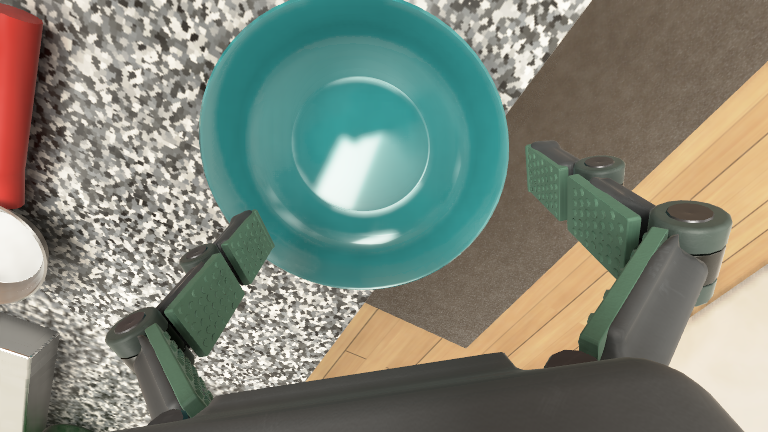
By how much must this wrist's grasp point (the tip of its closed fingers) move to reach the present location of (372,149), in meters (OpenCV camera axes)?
(-0.011, -0.038, 0.061)

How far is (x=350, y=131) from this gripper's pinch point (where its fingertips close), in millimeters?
79

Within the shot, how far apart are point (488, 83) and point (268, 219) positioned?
0.167 metres

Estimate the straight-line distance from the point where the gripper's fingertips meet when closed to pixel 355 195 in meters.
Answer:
0.082

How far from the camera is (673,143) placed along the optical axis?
110.9 centimetres

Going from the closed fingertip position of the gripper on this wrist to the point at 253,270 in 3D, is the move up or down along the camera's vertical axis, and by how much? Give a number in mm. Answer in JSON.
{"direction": "down", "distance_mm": 35}

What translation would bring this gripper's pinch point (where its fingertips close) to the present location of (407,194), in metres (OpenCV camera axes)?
(0.015, -0.008, 0.077)

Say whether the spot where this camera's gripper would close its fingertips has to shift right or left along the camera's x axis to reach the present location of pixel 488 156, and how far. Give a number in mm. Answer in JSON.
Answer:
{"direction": "right", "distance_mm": 61}

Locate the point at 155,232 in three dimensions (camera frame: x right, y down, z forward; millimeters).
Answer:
(-194, 14, 277)

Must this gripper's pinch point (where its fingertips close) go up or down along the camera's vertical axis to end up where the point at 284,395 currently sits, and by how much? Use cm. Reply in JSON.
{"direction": "down", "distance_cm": 3.9}

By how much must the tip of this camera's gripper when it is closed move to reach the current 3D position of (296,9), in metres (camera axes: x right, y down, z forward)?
(-0.045, -0.091, -0.012)

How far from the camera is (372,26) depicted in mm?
180

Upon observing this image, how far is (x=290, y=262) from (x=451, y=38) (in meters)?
0.172

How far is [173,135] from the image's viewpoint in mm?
237

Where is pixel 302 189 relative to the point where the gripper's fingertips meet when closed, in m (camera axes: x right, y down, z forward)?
(-0.064, -0.011, 0.075)

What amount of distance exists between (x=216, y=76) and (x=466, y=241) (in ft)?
0.570

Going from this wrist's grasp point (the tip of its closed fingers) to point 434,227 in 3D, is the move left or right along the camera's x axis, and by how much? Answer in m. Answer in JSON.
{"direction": "right", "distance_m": 0.035}

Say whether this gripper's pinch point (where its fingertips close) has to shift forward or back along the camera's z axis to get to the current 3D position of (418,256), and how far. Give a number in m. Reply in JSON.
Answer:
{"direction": "forward", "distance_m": 0.068}

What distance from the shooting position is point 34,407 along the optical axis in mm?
368

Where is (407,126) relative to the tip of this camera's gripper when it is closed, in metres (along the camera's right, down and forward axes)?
(0.013, -0.052, 0.053)
